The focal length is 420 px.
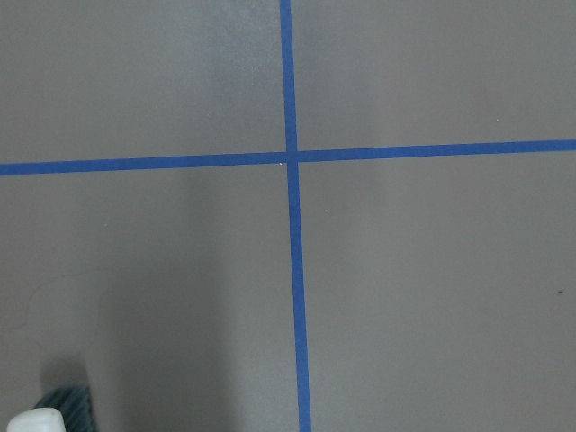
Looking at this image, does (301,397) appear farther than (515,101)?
No

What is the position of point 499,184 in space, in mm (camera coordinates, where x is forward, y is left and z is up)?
(367, -185, 27)

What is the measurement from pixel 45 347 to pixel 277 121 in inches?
10.71

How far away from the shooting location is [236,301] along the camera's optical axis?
1.157 ft

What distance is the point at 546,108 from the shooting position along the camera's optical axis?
0.373 meters

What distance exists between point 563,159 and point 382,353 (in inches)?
9.30

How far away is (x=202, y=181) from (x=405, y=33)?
0.223m

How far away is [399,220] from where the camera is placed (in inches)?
14.25

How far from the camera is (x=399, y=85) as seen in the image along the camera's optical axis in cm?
36.9

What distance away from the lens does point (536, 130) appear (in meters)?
0.371

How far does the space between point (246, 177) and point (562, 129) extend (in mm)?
286

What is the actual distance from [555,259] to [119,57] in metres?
0.421

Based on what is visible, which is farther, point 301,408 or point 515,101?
point 515,101

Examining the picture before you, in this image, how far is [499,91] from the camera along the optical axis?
1.221 ft

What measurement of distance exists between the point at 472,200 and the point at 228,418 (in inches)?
11.02

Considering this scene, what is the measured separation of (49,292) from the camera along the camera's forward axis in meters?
0.348

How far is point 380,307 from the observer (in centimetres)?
35.6

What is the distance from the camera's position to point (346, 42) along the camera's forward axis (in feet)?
1.214

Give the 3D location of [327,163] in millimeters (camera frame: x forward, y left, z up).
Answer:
(363, -33, 45)

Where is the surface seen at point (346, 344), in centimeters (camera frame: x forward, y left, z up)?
(35.3, -4.8, -11.0)
